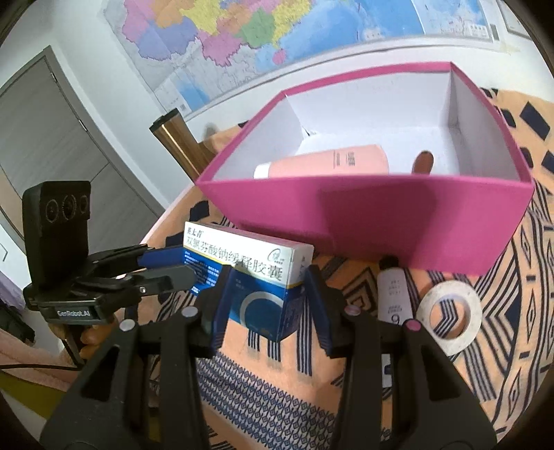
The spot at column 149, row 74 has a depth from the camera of 491 millimetres.
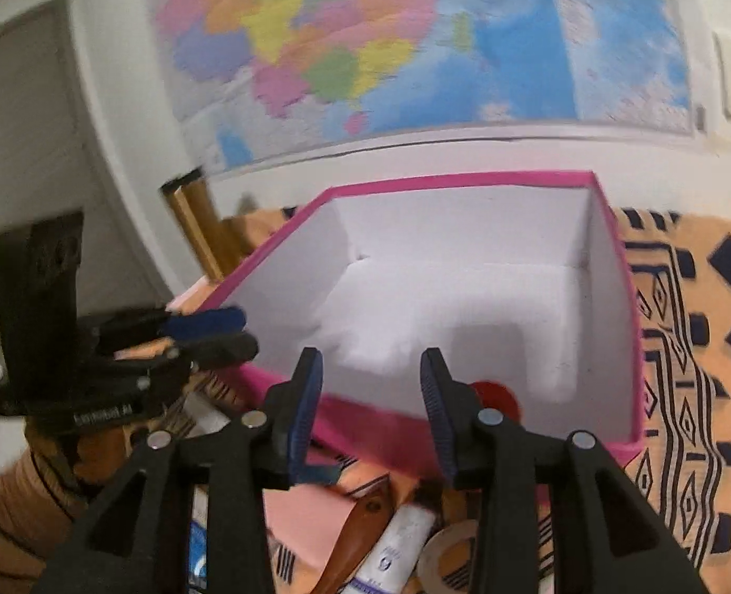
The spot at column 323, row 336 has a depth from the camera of 343 millimetres.
